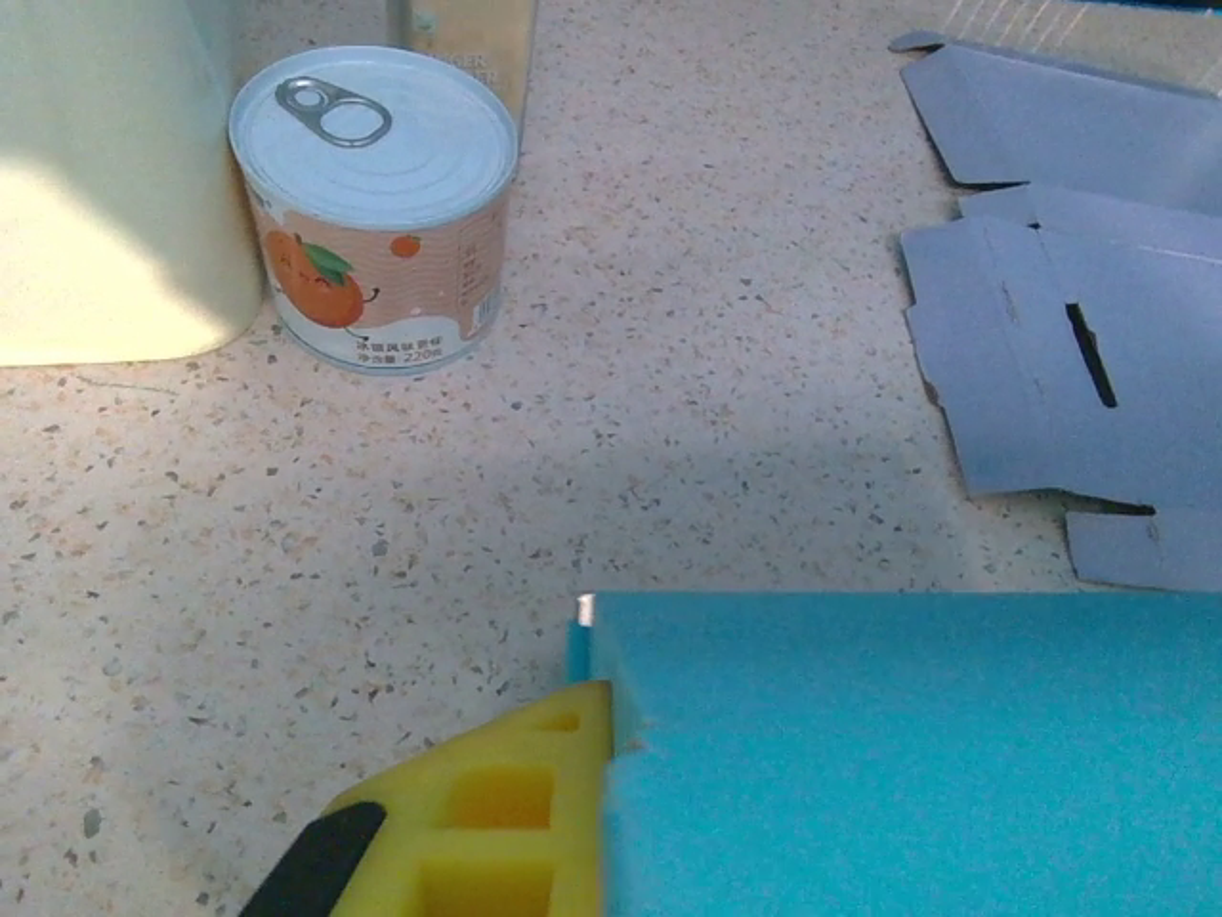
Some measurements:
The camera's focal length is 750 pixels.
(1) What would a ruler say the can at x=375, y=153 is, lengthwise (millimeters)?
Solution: Roughly 95 millimeters.
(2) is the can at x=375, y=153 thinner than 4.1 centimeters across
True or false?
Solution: false
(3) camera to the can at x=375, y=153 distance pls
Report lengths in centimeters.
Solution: About 19.8 centimeters.
